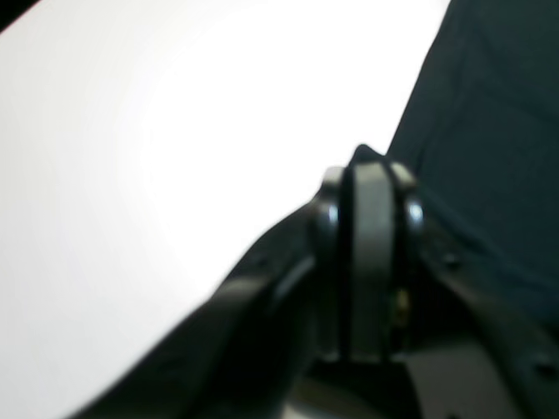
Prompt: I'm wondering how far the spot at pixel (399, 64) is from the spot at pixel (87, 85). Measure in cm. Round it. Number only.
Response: 19

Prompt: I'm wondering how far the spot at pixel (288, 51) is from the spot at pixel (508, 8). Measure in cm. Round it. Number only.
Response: 17

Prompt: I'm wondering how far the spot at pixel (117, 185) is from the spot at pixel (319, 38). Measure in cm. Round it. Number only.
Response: 16

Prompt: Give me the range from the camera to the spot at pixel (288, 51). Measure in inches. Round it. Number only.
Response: 12

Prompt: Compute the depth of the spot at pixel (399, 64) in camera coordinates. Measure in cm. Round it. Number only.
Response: 30

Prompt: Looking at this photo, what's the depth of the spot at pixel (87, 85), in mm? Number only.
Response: 293

